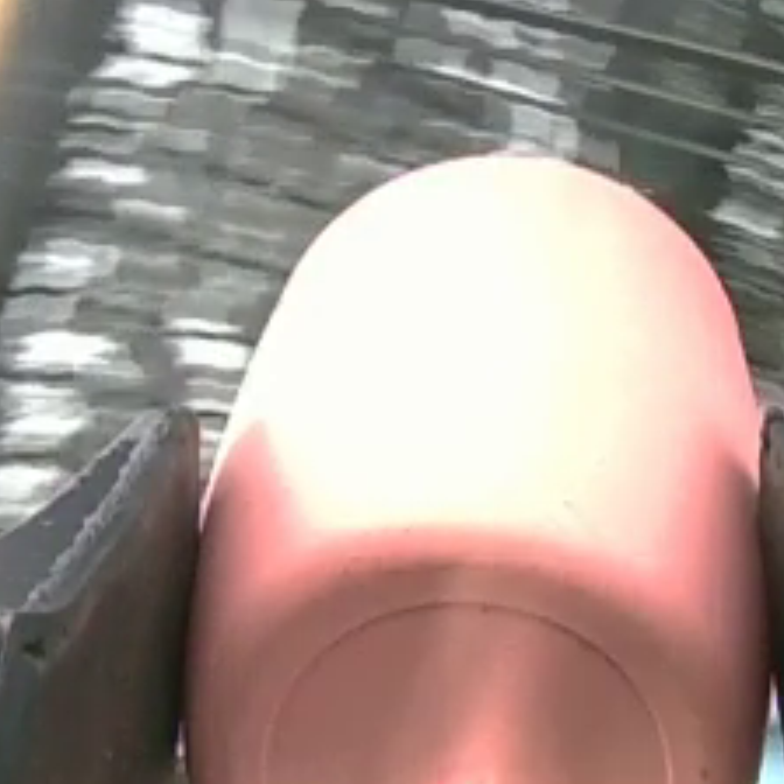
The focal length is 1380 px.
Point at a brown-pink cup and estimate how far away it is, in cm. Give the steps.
Position in the image: (474, 740)
Opposite edges: (204, 555), (759, 602)
Size in the image = sqrt((759 - 204)^2 + (602 - 555)^2) = 557 px
Actual size: about 5.1 cm
Depth = focal length * actual size / size in the image = 1380 * 5.1 / 557 = 12.6 cm
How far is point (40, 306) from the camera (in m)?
0.62
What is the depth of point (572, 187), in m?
0.17
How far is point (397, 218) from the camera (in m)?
0.16
